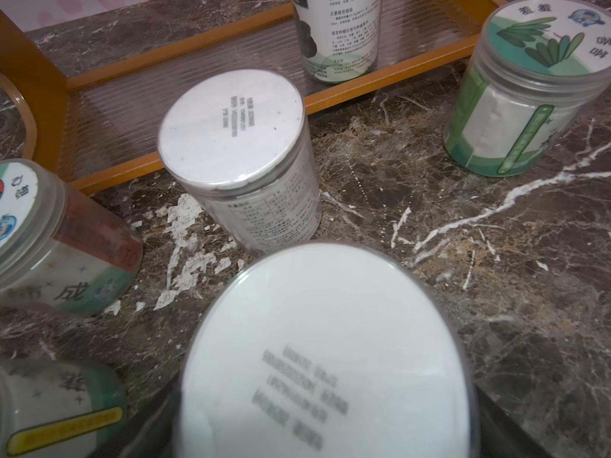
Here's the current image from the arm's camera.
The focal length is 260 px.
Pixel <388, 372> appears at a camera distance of 0.067 meters.
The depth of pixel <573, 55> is 0.140 meters.
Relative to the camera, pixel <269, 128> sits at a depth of 0.135 meters.
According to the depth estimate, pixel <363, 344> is 0.071 meters from the camera.
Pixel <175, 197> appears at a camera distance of 0.257 meters.
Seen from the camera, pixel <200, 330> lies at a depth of 0.079 meters.
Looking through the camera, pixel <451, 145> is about 0.219 meters away.
